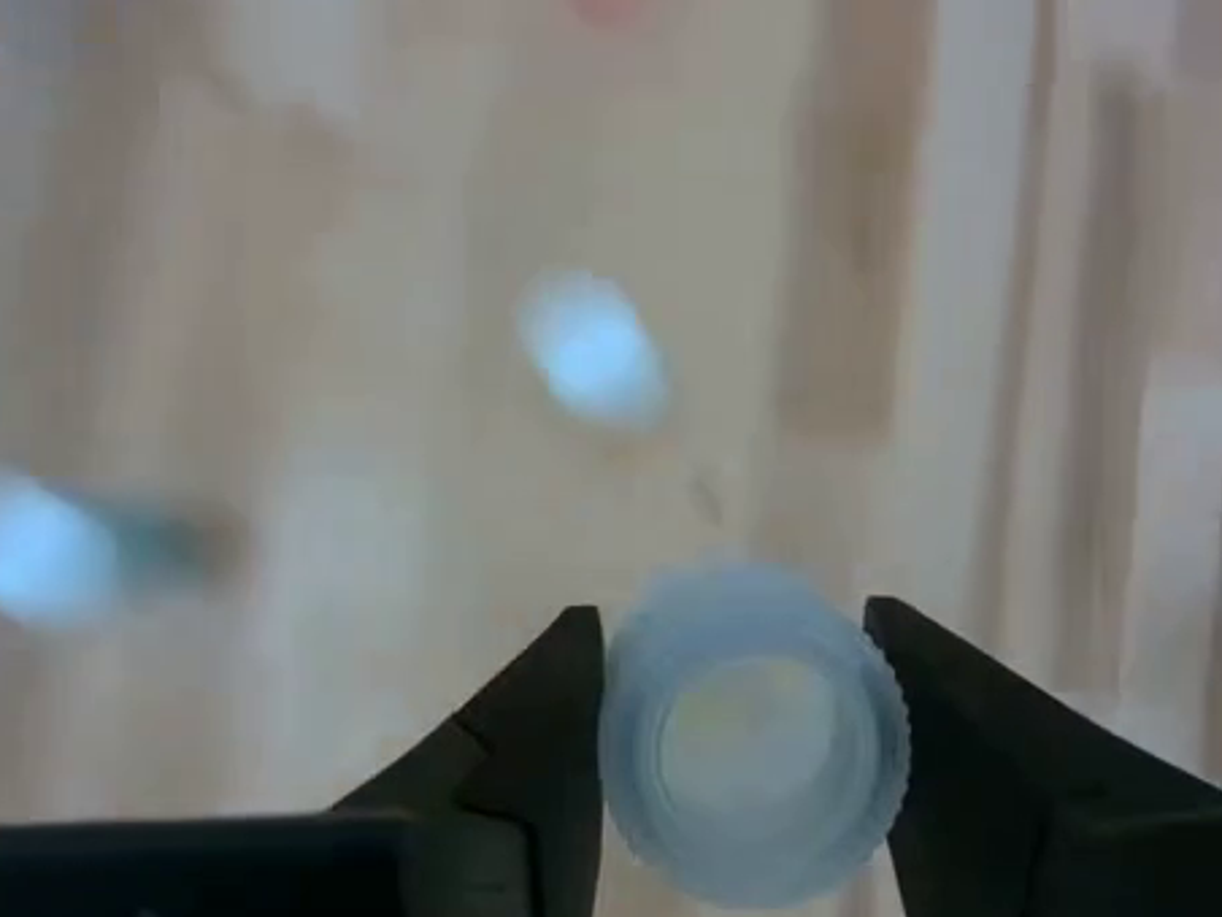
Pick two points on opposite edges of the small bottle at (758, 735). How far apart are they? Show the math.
Actual size ~ 3.0 cm
Opposite edges: (601, 735), (909, 735)
Size in the image = 909 - 601 = 308 px
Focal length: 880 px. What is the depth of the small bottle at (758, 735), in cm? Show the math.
Distance from the camera = focal length * actual size / size in the image = 880 * 3.0 / 308 = 8.6 cm
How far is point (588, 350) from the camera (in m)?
0.199
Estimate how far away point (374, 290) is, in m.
0.253
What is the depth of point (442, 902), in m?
0.047
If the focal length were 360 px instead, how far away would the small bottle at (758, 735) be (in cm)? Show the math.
Distance from the camera = focal length * actual size / size in the image = 360 * 3.0 / 308 = 3.5 cm
